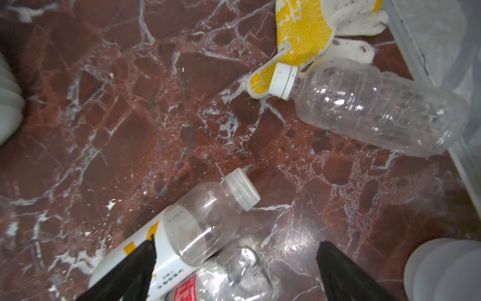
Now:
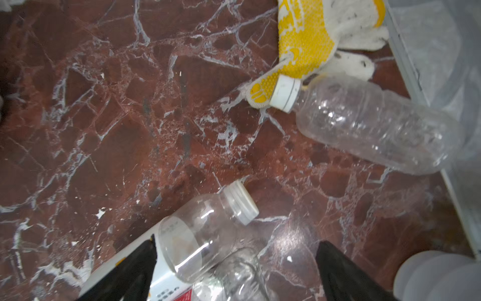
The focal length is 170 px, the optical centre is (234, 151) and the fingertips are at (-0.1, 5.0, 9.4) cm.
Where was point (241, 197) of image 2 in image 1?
[242, 183]
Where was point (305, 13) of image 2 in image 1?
[301, 3]
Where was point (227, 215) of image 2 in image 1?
[230, 203]
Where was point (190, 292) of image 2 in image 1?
[195, 278]
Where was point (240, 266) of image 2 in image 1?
[243, 252]
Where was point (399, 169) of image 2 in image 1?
[403, 151]
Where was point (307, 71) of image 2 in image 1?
[305, 60]
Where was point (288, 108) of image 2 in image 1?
[286, 95]
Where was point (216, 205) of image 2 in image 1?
[219, 195]
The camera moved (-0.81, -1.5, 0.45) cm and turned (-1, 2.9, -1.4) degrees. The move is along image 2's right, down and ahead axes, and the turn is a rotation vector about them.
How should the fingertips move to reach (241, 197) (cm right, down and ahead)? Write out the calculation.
In image 1: (242, 183)
Lens distortion: small
With the camera's turn undone = (242, 183) rotated by (1, -2.9, 1.4) degrees = (233, 180)
Disparity in y = 180 - 197 = -17 px
Pixels from centre = 180 - 151 = 29 px
Depth = (focal length * move down - pixels from centre * move ahead) / disparity = (170 * (-1.5) - 29 * 0.45) / (-17) = (-255 - 13.05) / (-17) = -268.05 / (-17) = 15.8 cm
Right of the camera ~ 0.7 cm
Down from the camera ~ 4.0 cm
From the fingertips = (right, down, depth) - fingertips = (0.7, 4.0, 15.8) - (-0.1, 5.0, 9.4) = (0.8, -1.0, 6.4) cm
Would the fingertips close on that exact spot? no
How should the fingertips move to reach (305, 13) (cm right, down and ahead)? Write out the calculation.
In image 1: (301, 3)
Lens distortion: small, but non-square pixels can throw off triangulation
Depth ~ 18.2 cm
Right of the camera ~ 7.7 cm
Down from the camera ~ -13.9 cm
From the fingertips = (right, down, depth) - fingertips = (7.7, -13.9, 18.2) - (-0.1, 5.0, 9.4) = (7.8, -18.9, 8.8) cm
Would the fingertips close on that exact spot? no
